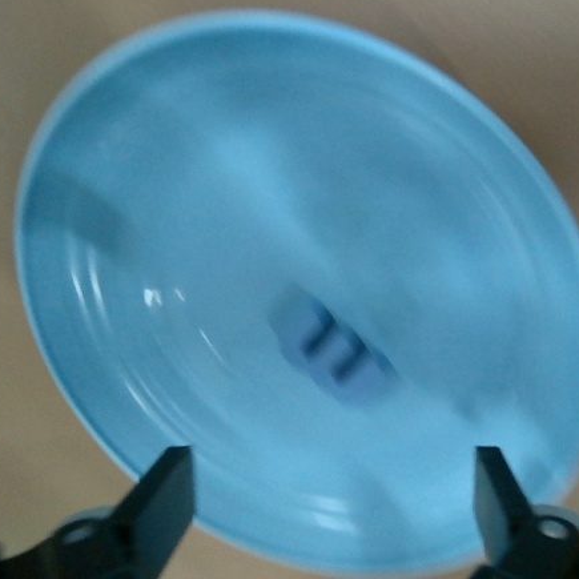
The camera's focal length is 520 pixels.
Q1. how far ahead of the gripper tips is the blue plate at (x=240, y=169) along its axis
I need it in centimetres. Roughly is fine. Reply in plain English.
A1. The blue plate lies ahead of the gripper tips, along the gripper axis, by 1 centimeter.

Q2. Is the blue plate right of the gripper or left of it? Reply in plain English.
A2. Measured against the claw, the blue plate lies left.

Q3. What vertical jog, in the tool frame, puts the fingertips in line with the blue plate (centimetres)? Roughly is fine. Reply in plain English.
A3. In the tool frame, the up-or-down offset from the tool line to the blue plate is 9 centimeters up.

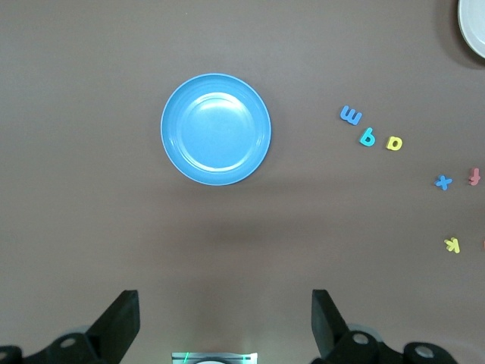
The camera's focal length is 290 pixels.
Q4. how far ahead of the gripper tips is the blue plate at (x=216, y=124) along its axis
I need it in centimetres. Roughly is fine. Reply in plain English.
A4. The blue plate lies ahead of the gripper tips, along the gripper axis, by 39 centimeters.

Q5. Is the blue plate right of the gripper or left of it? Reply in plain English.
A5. Measured against the claw, the blue plate lies left.

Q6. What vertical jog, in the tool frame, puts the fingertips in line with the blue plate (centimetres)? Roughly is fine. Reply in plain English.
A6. In the tool frame, the up-or-down offset from the tool line to the blue plate is 14 centimeters up.

